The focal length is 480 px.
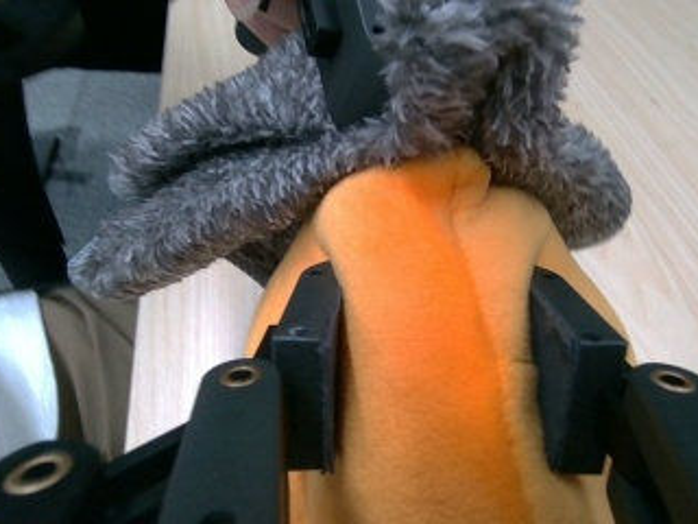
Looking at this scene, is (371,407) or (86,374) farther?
(86,374)

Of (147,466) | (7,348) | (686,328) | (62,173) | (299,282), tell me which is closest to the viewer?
(147,466)

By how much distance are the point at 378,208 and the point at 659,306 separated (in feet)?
0.64

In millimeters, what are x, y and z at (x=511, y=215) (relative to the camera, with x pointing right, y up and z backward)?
(37, 11, -107)

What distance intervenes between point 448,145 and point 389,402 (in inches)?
2.06

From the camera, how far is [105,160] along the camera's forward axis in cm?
127.6

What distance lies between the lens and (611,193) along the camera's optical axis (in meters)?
0.12

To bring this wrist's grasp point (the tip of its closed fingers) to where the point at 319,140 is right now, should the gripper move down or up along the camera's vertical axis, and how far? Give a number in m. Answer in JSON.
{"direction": "up", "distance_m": 0.032}

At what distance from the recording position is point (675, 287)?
231mm

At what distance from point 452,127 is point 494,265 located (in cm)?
3.0

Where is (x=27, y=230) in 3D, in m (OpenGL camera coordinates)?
(-0.283, 0.028, -0.434)

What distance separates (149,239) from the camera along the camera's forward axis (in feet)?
0.38

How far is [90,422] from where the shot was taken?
0.942ft

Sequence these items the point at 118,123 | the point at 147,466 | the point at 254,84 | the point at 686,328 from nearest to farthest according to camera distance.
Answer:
the point at 147,466
the point at 254,84
the point at 686,328
the point at 118,123

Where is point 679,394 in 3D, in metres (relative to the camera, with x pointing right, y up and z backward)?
(0.043, -0.017, -0.059)

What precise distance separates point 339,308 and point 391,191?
0.03 meters

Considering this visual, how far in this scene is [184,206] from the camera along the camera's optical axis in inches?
4.42

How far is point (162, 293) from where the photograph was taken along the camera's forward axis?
0.778ft

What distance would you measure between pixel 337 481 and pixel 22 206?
1.463ft

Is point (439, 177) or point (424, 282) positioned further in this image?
point (439, 177)

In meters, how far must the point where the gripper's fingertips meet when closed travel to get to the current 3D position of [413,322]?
0.04

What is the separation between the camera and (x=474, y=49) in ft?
0.27

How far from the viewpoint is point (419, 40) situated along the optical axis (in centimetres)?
8.4

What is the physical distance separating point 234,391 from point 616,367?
5.4 centimetres

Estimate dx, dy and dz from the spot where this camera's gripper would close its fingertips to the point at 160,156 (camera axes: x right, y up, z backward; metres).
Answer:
(-0.060, 0.031, -0.001)

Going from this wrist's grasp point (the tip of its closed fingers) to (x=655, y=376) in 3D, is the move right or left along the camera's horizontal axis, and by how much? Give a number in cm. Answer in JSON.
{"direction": "right", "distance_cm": 2.7}

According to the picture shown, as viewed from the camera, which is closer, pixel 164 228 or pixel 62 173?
pixel 164 228
